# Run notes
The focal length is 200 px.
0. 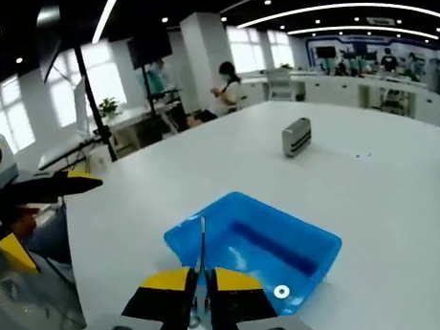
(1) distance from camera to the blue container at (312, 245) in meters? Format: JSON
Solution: {"estimate_m": 0.19}
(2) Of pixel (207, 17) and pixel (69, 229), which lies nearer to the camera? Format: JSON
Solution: {"estimate": "pixel (69, 229)"}
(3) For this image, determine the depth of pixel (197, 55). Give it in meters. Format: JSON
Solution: {"estimate_m": 3.76}
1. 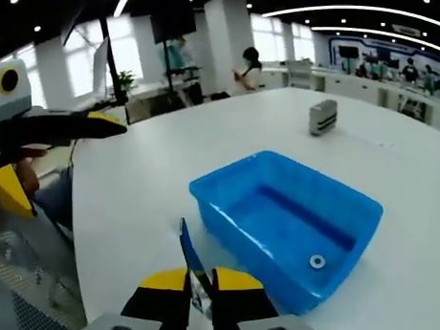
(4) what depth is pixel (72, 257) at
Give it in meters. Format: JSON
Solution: {"estimate_m": 0.19}
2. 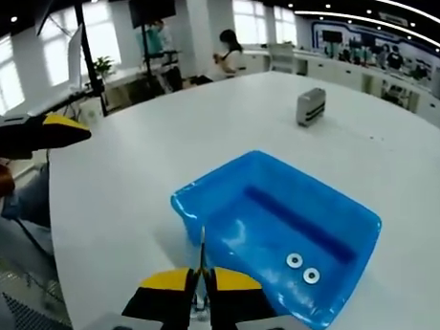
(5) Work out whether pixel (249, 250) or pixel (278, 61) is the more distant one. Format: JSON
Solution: {"estimate": "pixel (278, 61)"}
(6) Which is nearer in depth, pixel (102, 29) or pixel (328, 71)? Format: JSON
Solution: {"estimate": "pixel (328, 71)"}
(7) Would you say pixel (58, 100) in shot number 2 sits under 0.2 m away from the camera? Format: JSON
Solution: {"estimate": false}
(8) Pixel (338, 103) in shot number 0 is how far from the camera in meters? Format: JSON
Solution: {"estimate_m": 2.16}
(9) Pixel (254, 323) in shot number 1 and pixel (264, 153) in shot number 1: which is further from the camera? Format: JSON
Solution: {"estimate": "pixel (264, 153) in shot number 1"}
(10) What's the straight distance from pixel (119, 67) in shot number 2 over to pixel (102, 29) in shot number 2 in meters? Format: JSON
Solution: {"estimate_m": 0.97}
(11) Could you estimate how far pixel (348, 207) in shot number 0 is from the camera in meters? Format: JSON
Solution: {"estimate_m": 0.27}
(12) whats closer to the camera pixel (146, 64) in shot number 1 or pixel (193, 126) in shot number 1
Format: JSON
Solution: {"estimate": "pixel (193, 126) in shot number 1"}
